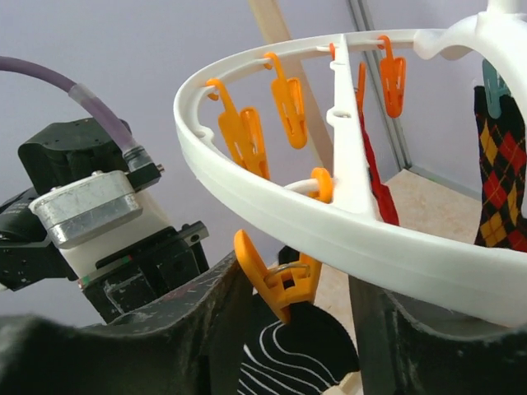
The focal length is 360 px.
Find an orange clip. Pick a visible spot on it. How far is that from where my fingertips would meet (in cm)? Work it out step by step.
Where the fingertips would meet: at (301, 249), depth ≈ 14.9 cm
Orange clip: at (287, 92), depth ≈ 28.9 cm
Ahead = object depth - fingertip depth = 28.9 - 14.9 = 14.0 cm
Right of the fingertips ≈ -1.5 cm
Down from the fingertips ≈ -10.8 cm
Total distance = √(ahead² + right² + down²) = √(14.0² + (-1.5)² + (-10.8)²) = 17.7 cm
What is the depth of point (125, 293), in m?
0.203
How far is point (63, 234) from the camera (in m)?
0.170
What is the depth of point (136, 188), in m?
0.189
